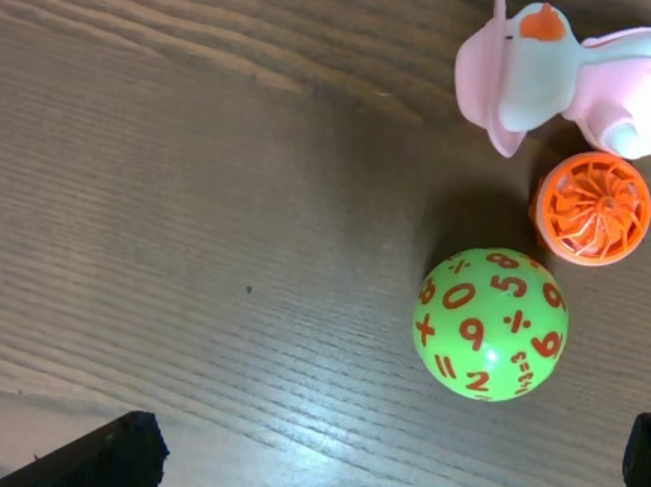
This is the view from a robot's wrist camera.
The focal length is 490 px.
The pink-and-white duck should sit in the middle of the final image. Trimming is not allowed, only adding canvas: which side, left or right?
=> Right.
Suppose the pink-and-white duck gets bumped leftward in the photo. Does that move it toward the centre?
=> Yes.
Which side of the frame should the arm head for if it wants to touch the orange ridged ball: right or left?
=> Right.
